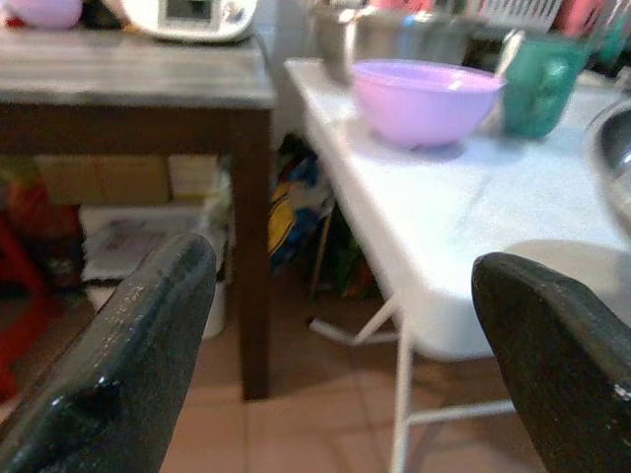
(1) Does the spot at (140, 276) lie farther from the camera than the spot at (264, 348)? (yes/no)
Solution: no
(2) Estimate the camera's range to the spot at (582, 335). (Unit: cm) Reply in plain English.
Solution: 6.4 cm, roughly.
(3) From the camera's point of view, is the spot at (24, 202) or the spot at (429, 101) farther away? Reply in plain English.
Solution: The spot at (24, 202) is farther.
